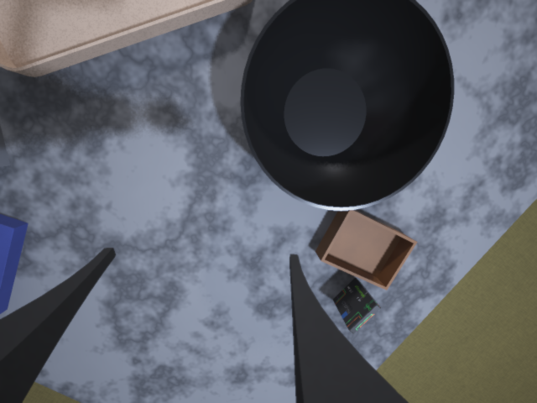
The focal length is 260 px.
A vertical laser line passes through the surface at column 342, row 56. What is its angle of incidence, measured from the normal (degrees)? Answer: 43
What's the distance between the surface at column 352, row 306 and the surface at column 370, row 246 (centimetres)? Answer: 7.0
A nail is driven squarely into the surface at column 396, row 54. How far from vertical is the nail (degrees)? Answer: 58
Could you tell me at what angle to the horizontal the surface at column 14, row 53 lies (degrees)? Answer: 0
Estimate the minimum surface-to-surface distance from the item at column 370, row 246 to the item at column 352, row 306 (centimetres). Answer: 0.8
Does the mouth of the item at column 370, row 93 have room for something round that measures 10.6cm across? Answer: yes
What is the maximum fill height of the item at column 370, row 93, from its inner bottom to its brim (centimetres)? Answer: 6.5
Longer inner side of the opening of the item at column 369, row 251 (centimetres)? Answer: 8.1
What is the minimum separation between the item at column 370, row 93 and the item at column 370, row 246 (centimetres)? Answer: 2.9
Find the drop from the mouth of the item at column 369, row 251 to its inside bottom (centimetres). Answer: 2.2
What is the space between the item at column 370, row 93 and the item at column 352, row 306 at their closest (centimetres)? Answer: 11.1
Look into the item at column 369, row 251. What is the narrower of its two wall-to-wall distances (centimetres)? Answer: 5.8
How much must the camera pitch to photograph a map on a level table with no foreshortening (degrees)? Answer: 14
